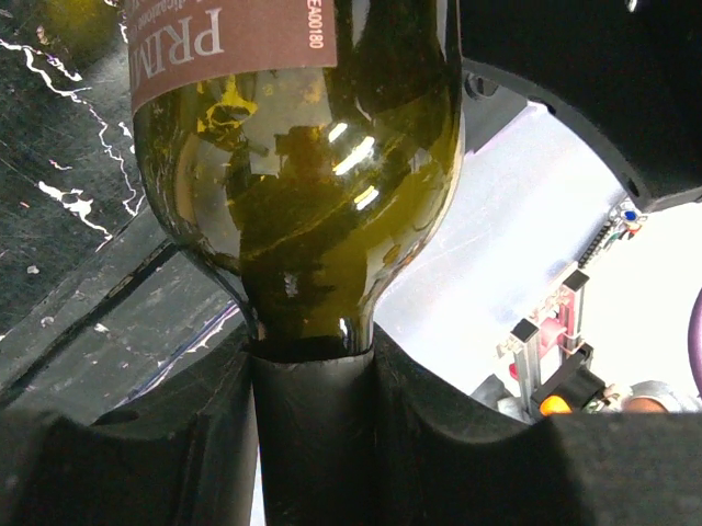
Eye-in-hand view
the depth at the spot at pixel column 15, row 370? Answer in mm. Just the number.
245
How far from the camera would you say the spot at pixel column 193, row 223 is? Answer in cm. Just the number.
9.0
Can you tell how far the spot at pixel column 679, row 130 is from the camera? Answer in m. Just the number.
0.116
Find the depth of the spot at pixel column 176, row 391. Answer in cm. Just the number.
8.3
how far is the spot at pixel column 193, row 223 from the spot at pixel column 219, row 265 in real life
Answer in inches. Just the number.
0.4
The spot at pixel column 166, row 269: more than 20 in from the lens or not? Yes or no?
No
